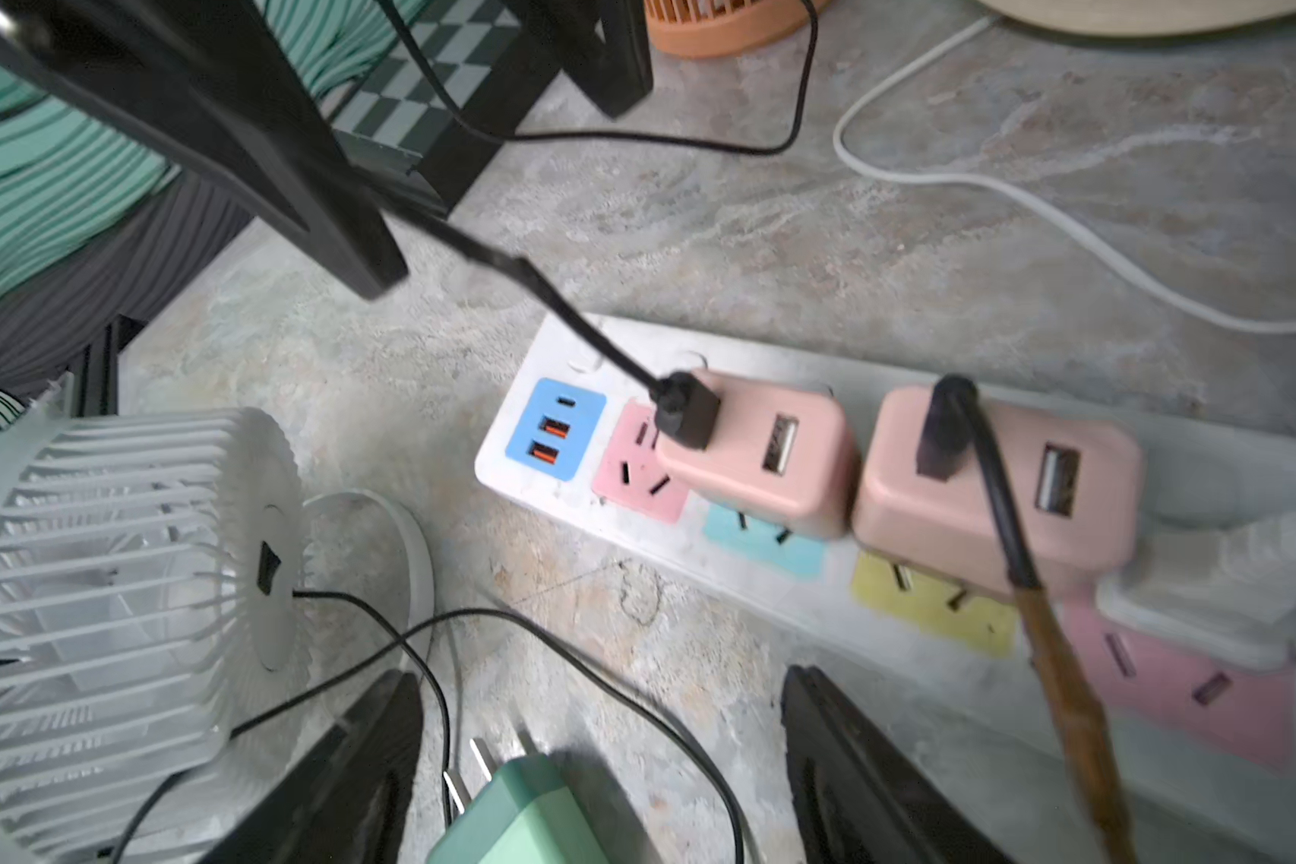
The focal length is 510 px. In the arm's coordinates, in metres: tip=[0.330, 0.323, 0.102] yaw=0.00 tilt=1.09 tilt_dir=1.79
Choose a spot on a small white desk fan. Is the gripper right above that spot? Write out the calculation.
Small white desk fan: pixel (85, 583)
Spot straight below the gripper: (706, 724)
Gap right in the picture ≈ -0.147 m
Gap up in the picture ≈ 0.028 m
Picture right, in the arm's axes = (cos(yaw), sin(yaw)) = (cos(0.00), sin(0.00)) = (1.000, 0.000)
Picture up, in the arm's axes = (-sin(yaw), cos(yaw)) = (0.000, 1.000)
Move = gap right * picture right + gap up * picture up = -0.147 * (1.000, 0.000) + 0.028 * (0.000, 1.000) = (-0.147, 0.028) m
Target = tip + move = (0.330, 0.323) + (-0.147, 0.028) = (0.183, 0.351) m
Length of the move = sqrt((-0.147)^2 + 0.028^2) = 0.150 m
Lined up (within 0.02 m)? 0.150 >= 0.02, so no
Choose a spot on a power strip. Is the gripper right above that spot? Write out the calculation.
Power strip: pixel (826, 600)
Spot straight below the gripper: (706, 724)
Gap right in the picture ≈ 0.044 m
Gap up in the picture ≈ 0.026 m
Picture right, in the arm's axes = (cos(yaw), sin(yaw)) = (cos(0.00), sin(0.00)) = (1.000, 0.000)
Picture up, in the arm's axes = (-sin(yaw), cos(yaw)) = (0.000, 1.000)
Move = gap right * picture right + gap up * picture up = 0.044 * (1.000, 0.000) + 0.026 * (0.000, 1.000) = (0.044, 0.026) m
Target = tip + move = (0.330, 0.323) + (0.044, 0.026) = (0.374, 0.349) m
Length of the move = sqrt(0.044^2 + 0.026^2) = 0.051 m
Lined up (within 0.02 m)? 0.051 >= 0.02, so no
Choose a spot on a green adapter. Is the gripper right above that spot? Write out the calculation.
Green adapter: pixel (526, 813)
Spot straight below the gripper: (706, 724)
Gap right in the picture ≈ -0.053 m
Gap up in the picture ≈ -0.023 m
Picture right, in the arm's axes = (cos(yaw), sin(yaw)) = (cos(0.00), sin(0.00)) = (1.000, 0.000)
Picture up, in the arm's axes = (-sin(yaw), cos(yaw)) = (0.000, 1.000)
Move = gap right * picture right + gap up * picture up = -0.053 * (1.000, 0.000) + (-0.023) * (0.000, 1.000) = (-0.053, -0.023) m
Target = tip + move = (0.330, 0.323) + (-0.053, -0.023) = (0.277, 0.300) m
Length of the move = sqrt((-0.053)^2 + (-0.023)^2) = 0.058 m
Lined up (within 0.02 m)? 0.058 >= 0.02, so no
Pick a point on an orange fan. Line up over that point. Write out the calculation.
Orange fan: pixel (717, 0)
Spot straight below the gripper: (706, 724)
Gap right in the picture ≈ 0.056 m
Gap up in the picture ≈ 0.316 m
Picture right, in the arm's axes = (cos(yaw), sin(yaw)) = (cos(0.00), sin(0.00)) = (1.000, 0.000)
Picture up, in the arm's axes = (-sin(yaw), cos(yaw)) = (0.000, 1.000)
Move = gap right * picture right + gap up * picture up = 0.056 * (1.000, 0.000) + 0.316 * (0.000, 1.000) = (0.056, 0.316) m
Target = tip + move = (0.330, 0.323) + (0.056, 0.316) = (0.386, 0.639) m
Length of the move = sqrt(0.056^2 + 0.316^2) = 0.321 m
Lined up before the move (within 0.02 m)? 0.321 >= 0.02, so no
